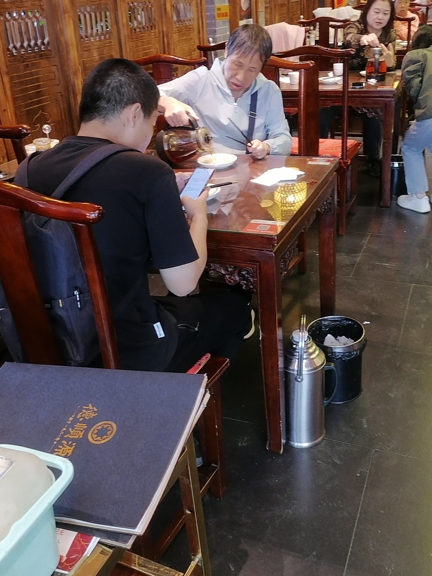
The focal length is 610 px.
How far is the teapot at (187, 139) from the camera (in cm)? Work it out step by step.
Endpoints: (156, 151), (208, 130)
Real span ≈ 21.6 cm
Span in pixels = √((208 - 156)² + (151 - 130)²) = 56 px
Depth = focal length × real span / span in pixels = 610 × 21.6 / 56 = 235.3 cm
